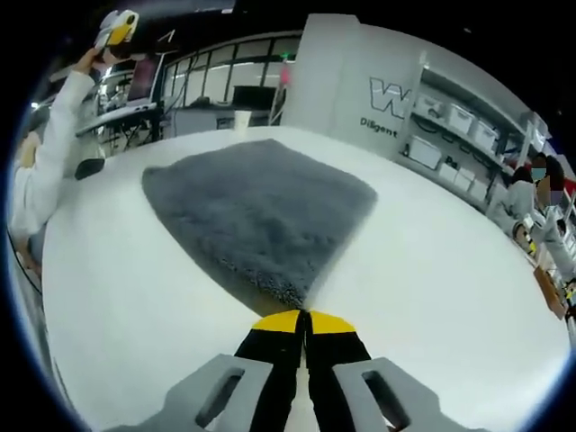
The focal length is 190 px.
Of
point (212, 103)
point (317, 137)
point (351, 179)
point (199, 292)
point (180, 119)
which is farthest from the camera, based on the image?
point (212, 103)

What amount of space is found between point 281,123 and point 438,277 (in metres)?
2.834

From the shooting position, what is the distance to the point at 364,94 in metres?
2.000

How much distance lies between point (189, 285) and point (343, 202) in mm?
247

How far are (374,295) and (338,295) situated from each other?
0.130ft

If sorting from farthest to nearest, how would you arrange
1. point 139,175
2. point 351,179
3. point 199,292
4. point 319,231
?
1. point 351,179
2. point 139,175
3. point 319,231
4. point 199,292

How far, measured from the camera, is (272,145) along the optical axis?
1.498 feet

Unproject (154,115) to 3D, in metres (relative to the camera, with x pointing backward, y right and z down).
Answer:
(-0.459, -0.533, -0.401)

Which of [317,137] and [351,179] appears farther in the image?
[317,137]

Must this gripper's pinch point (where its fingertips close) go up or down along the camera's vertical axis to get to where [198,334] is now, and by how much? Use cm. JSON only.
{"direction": "down", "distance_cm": 2.3}

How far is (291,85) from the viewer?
2.166 metres

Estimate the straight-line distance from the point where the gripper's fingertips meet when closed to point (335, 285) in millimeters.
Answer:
49

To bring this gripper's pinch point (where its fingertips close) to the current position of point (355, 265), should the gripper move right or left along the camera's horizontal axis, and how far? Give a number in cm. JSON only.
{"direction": "right", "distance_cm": 5.0}

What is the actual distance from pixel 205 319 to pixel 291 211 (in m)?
0.160

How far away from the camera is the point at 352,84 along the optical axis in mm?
1980

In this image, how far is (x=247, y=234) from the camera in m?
0.187

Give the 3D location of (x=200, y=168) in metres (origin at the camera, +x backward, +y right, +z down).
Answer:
(-0.275, -0.163, -0.092)

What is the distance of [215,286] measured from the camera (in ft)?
0.464

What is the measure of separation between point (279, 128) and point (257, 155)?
66.9 centimetres

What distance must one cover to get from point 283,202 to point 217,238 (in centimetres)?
10.5

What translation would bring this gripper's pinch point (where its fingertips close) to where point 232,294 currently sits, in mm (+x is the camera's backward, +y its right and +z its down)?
(-12, -65, 2)

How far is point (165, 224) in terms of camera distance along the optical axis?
0.182 meters

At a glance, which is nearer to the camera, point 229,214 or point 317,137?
point 229,214

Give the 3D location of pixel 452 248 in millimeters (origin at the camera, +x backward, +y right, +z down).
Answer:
(-280, 299, 48)

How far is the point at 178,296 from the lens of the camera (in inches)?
4.83

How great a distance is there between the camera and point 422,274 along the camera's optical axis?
0.678 feet

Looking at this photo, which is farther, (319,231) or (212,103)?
(212,103)
